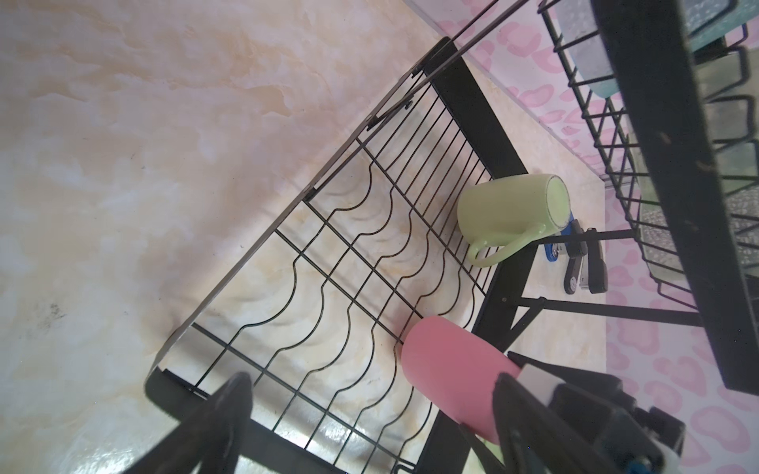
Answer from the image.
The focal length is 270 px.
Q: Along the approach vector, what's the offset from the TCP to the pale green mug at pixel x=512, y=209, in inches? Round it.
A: Around 9 in forward.
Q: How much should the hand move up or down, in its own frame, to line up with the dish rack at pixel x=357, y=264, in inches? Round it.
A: It's 3 in down in the gripper's frame.
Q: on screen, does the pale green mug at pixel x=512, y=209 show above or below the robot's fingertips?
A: The pale green mug at pixel x=512, y=209 appears above the robot's fingertips in the camera image.
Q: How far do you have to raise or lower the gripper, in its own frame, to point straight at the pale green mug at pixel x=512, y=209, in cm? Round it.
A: You'd move 2 cm down.
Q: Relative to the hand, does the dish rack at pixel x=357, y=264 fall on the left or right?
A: My answer: left.
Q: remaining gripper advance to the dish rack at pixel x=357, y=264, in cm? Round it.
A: Roughly 19 cm.
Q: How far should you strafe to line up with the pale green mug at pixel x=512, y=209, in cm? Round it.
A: Roughly 17 cm to the right.
